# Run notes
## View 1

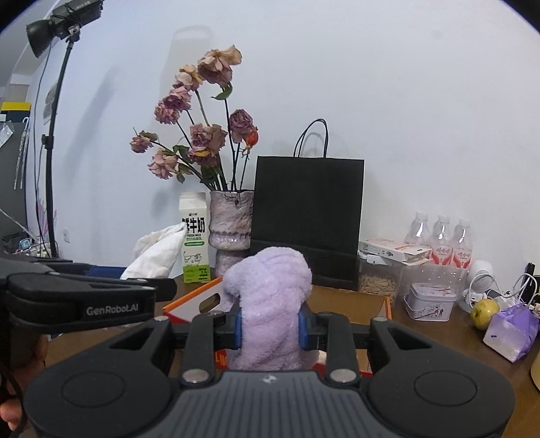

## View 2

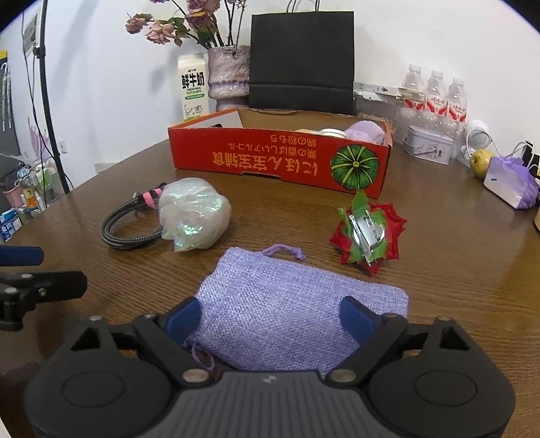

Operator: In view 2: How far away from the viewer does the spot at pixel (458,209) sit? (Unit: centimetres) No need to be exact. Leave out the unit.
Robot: 28
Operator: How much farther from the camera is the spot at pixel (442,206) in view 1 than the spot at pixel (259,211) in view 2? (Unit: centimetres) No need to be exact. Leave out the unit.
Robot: 25
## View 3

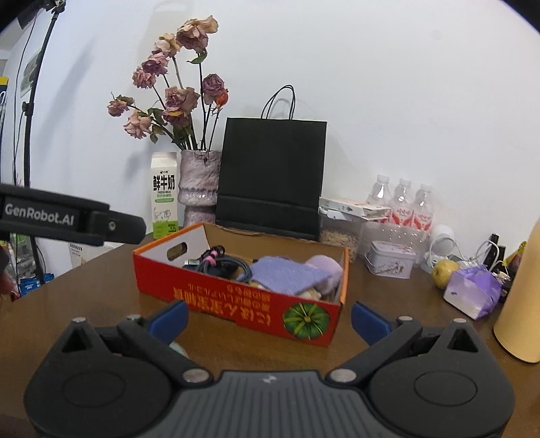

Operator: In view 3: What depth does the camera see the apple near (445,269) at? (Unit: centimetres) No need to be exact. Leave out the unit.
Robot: 46
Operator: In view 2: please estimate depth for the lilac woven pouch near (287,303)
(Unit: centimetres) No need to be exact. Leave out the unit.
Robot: 16
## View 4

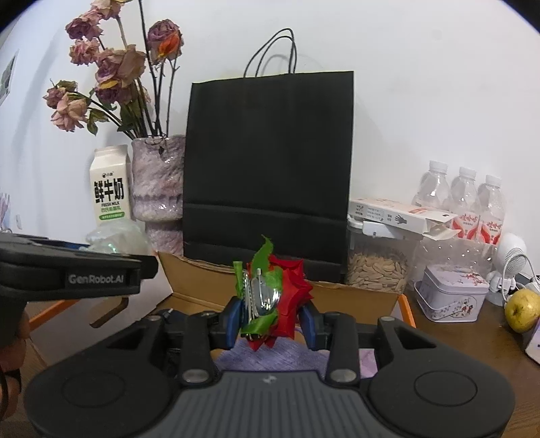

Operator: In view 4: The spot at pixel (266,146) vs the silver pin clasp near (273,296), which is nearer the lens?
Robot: silver pin clasp near (273,296)
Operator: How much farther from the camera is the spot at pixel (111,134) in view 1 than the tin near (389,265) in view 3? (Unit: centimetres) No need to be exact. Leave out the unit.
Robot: 36
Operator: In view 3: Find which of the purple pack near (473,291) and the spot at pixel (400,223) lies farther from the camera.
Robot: spot at pixel (400,223)
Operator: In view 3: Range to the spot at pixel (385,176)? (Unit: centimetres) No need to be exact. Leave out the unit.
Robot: 57
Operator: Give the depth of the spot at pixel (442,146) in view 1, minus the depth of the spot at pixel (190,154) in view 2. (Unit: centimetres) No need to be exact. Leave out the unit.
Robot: 13
